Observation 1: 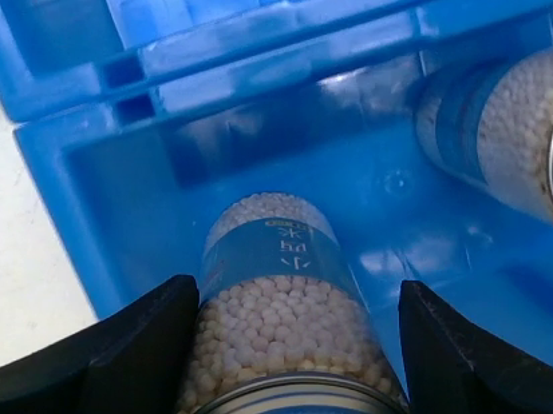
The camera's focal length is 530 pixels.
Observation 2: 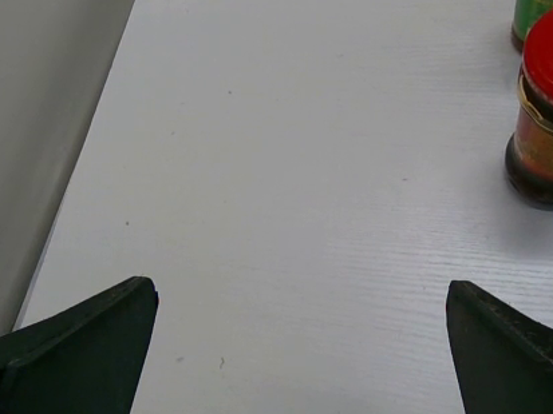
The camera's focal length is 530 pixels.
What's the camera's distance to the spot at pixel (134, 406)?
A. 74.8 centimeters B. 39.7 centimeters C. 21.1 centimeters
B
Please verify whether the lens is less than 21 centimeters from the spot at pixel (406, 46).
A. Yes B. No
B
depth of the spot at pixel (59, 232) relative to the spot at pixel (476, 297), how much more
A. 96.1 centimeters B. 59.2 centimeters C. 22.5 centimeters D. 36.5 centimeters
D
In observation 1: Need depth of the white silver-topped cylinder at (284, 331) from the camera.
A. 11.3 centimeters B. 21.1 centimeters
A
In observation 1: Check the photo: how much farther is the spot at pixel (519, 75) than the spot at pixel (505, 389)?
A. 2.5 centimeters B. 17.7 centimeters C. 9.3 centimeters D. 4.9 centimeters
C
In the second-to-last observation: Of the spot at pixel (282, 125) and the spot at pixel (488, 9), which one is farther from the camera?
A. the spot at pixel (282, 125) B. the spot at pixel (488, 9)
A
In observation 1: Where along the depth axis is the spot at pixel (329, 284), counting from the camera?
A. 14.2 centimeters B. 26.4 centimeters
A
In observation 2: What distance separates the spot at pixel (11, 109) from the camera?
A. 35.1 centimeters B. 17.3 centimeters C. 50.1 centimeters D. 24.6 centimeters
C
